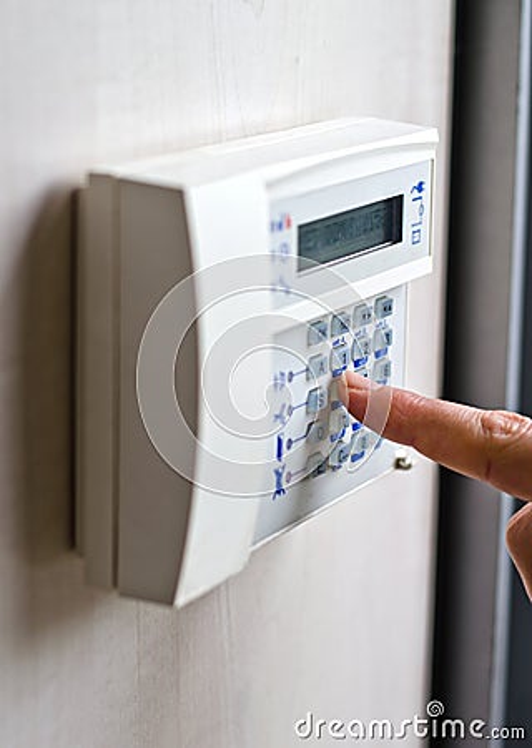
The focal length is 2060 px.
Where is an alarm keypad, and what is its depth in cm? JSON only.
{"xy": [321, 386], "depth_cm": 64.3}
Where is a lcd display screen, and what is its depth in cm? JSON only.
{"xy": [349, 233], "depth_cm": 64.5}
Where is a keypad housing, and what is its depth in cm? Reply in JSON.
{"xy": [321, 409], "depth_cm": 64.6}
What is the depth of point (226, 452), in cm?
58.8
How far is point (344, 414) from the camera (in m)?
0.659
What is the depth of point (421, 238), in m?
0.692
